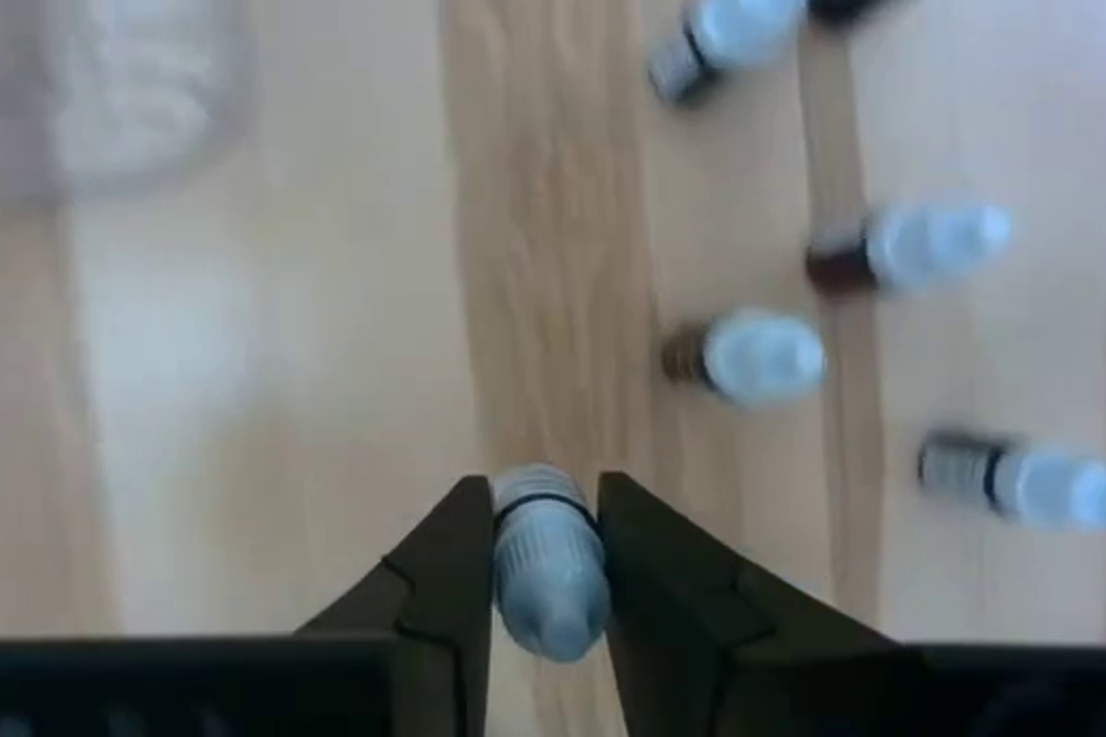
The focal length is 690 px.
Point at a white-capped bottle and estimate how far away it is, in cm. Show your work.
Location: (1049, 488)
Edges: (1028, 522), (1046, 449)
Size in pixels = √((1046 - 1028)² + (522 - 449)²) = 75 px
True size ≈ 1.7 cm
Depth = focal length × true size / size in pixels = 690 × 1.7 / 75 = 15.6 cm
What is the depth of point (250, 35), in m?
0.16
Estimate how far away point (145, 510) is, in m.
0.16
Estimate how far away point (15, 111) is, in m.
0.15
